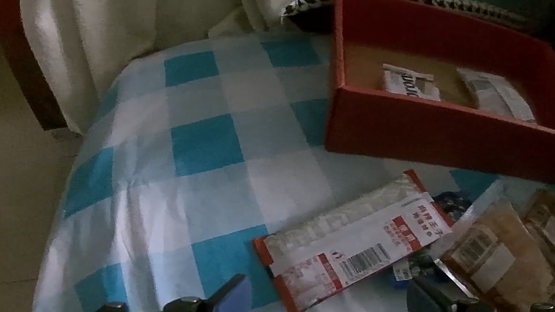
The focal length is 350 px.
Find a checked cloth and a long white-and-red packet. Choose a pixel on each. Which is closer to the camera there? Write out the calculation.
Checked cloth: pixel (179, 158), depth ≈ 25.4 cm
Long white-and-red packet: pixel (354, 246), depth ≈ 22.9 cm
Comparison: 22.9 < 25.4
Closer to the camera: long white-and-red packet
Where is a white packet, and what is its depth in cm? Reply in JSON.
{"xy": [411, 85], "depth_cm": 31.4}
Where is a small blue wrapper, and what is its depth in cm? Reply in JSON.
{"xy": [453, 204], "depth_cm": 26.1}
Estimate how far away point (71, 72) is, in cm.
31.8
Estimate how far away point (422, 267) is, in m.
0.23
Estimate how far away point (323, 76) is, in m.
0.33
